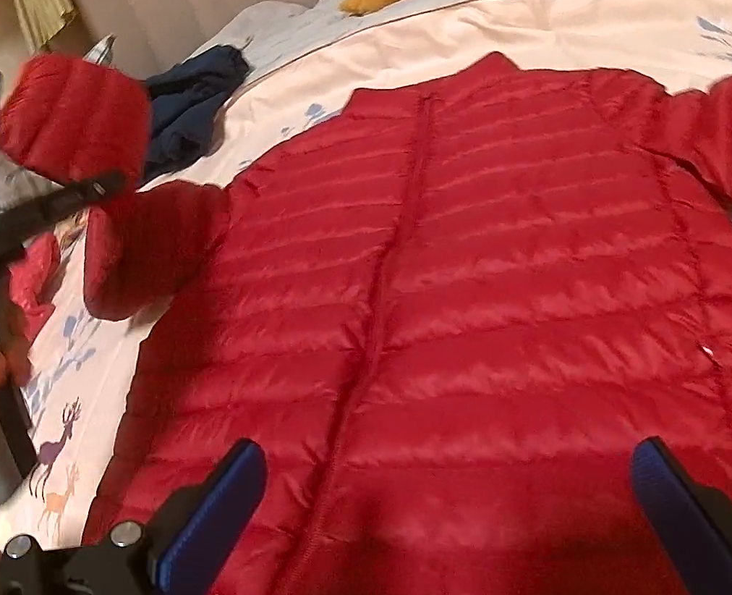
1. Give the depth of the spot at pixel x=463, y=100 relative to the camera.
37.7 centimetres
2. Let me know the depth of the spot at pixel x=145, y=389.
29.6 centimetres
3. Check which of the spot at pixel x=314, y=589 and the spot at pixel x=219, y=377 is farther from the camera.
The spot at pixel x=219, y=377
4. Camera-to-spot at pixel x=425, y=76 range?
53.5 centimetres
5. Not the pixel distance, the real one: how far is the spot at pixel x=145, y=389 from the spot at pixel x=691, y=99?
45.8 centimetres
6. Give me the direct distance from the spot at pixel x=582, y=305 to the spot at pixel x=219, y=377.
20.7 centimetres
